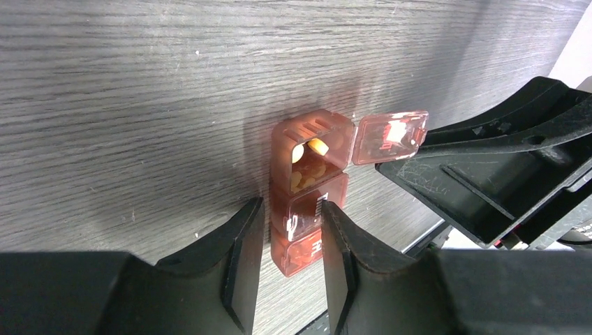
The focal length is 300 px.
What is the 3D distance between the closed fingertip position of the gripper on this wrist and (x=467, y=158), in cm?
10.4

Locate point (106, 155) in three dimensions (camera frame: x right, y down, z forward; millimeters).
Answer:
(-59, -4, 93)

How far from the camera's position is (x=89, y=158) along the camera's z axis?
0.091 metres

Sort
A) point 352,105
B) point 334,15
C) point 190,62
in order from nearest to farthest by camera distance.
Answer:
1. point 190,62
2. point 334,15
3. point 352,105

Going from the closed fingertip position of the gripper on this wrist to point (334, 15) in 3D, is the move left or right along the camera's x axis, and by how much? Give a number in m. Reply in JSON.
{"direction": "right", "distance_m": 0.019}

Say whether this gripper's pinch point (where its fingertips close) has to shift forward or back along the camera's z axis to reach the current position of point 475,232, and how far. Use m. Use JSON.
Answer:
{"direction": "forward", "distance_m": 0.029}

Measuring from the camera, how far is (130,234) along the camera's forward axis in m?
0.112

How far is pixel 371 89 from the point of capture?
0.172 meters

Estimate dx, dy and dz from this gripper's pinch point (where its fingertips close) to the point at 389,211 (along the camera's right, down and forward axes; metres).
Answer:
(0.093, 0.023, 0.139)

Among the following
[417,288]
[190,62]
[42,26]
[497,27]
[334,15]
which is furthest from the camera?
[497,27]

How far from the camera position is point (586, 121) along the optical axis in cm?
14.7

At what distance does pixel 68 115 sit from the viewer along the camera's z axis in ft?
0.268

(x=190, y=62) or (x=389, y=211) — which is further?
(x=389, y=211)

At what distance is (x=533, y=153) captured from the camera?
0.163m

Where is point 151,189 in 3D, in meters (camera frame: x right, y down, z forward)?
(-0.052, 0.008, 0.109)

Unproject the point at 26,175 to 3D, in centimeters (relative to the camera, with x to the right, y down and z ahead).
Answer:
(-7.4, 0.2, 8.2)

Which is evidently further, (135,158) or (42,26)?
(135,158)

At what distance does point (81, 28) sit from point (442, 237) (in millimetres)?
507

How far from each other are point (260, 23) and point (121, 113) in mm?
55

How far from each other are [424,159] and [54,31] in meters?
0.166

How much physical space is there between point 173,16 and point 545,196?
191 millimetres

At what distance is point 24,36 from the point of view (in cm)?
6.9

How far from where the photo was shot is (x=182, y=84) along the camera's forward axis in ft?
0.323

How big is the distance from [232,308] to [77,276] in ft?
0.148

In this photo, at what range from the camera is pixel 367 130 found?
13.9 cm

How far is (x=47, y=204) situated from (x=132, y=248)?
0.036 meters

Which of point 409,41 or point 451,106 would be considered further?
point 451,106
